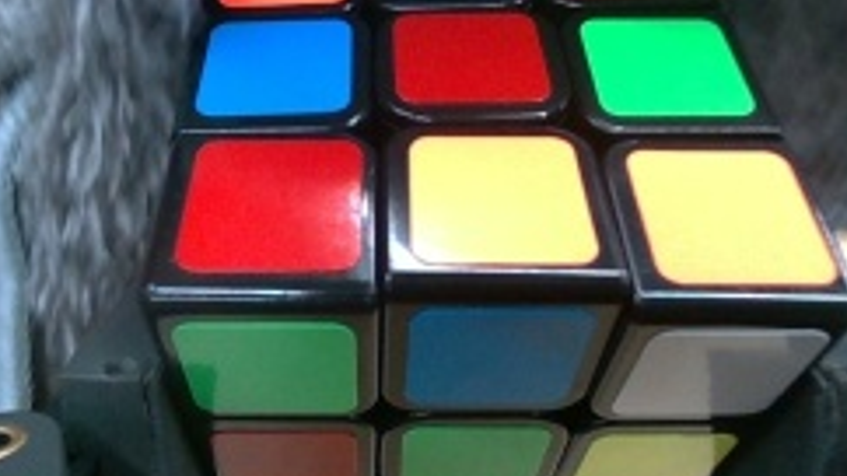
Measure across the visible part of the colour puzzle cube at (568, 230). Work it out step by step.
True span ≈ 6.2 cm
Opposite edges: (153, 249), (821, 219)
Apparent span = sqrt((821 - 153)^2 + (249 - 219)^2) = 669 px
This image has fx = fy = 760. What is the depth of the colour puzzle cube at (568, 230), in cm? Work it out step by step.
Depth = focal length * true span / apparent span = 760 * 6.2 / 669 = 7.0 cm
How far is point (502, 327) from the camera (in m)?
0.069
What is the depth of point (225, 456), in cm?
8.6
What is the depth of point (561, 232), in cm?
7.0
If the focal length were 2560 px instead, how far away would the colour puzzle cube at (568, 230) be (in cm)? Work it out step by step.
Depth = focal length * true span / apparent span = 2560 * 6.2 / 669 = 23.7 cm
